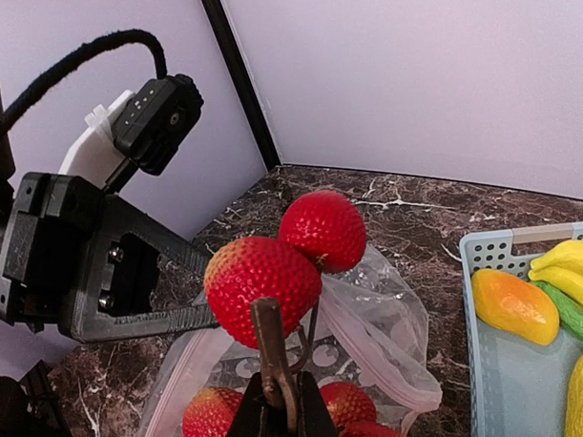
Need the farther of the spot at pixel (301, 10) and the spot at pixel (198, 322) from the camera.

The spot at pixel (301, 10)

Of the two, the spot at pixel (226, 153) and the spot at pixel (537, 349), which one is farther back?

The spot at pixel (226, 153)

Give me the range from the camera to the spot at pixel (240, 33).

666 millimetres

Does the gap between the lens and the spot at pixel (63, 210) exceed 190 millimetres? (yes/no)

No

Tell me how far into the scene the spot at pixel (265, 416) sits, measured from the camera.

70 millimetres

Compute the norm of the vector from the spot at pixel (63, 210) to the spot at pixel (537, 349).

407 millimetres

